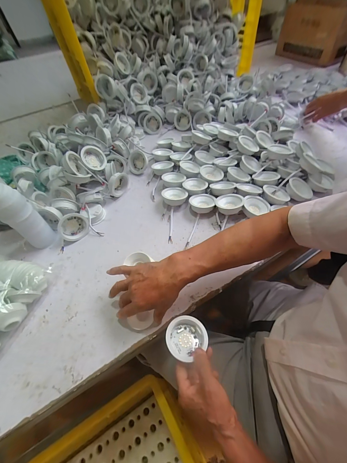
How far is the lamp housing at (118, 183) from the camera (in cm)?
58.3
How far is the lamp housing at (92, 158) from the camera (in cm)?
58.4
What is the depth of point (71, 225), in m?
0.485
